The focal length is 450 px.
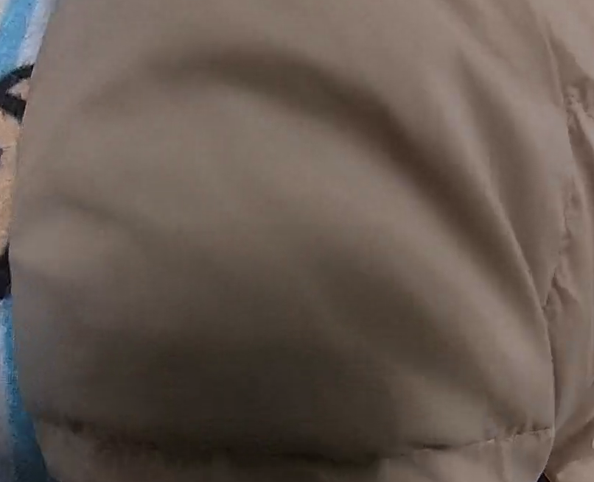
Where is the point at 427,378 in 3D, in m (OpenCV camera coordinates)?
(0.019, 0.020, 0.063)

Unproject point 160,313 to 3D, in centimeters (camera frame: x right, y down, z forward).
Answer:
(-1.9, 0.9, 5.9)

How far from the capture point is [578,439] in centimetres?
9.9

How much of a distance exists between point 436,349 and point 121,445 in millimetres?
51

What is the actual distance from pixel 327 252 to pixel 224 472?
35 millimetres

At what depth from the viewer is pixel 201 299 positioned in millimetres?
59

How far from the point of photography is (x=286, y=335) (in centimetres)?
6.0

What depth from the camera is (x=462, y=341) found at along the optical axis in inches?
2.54

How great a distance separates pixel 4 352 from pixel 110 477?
38 mm

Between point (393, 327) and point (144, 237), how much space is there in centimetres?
3.7

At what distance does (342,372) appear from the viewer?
61 mm

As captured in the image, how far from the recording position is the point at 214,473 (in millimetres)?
60

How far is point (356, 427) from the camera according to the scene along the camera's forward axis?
0.060 m

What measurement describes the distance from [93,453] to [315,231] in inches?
1.94

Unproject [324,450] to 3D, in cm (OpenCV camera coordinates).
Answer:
(0.4, 3.0, 6.0)

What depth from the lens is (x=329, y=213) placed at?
0.206ft

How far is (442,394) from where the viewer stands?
0.063 metres
